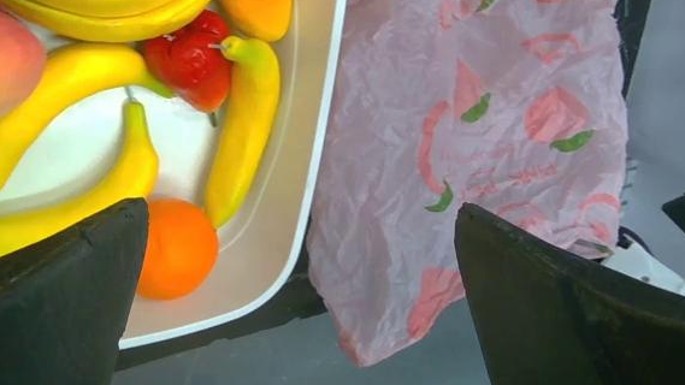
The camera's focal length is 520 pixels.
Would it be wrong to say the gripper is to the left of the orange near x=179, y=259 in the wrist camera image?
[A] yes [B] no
A
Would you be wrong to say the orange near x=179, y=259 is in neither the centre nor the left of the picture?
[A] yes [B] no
A
